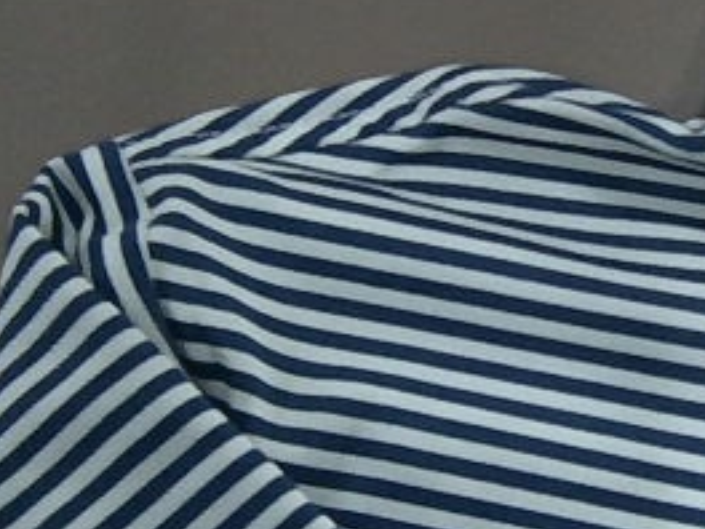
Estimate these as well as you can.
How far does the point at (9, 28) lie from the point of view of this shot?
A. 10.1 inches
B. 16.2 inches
A. 10.1 inches
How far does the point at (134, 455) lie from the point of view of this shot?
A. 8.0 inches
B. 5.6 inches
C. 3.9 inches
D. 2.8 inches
A. 8.0 inches
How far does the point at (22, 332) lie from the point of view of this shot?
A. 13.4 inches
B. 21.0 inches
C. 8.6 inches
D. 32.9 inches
C. 8.6 inches
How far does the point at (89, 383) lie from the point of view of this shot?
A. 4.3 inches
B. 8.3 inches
B. 8.3 inches
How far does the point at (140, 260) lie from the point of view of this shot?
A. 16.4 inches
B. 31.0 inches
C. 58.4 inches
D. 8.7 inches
D. 8.7 inches
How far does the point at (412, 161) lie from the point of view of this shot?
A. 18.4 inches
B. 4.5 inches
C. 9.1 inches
C. 9.1 inches
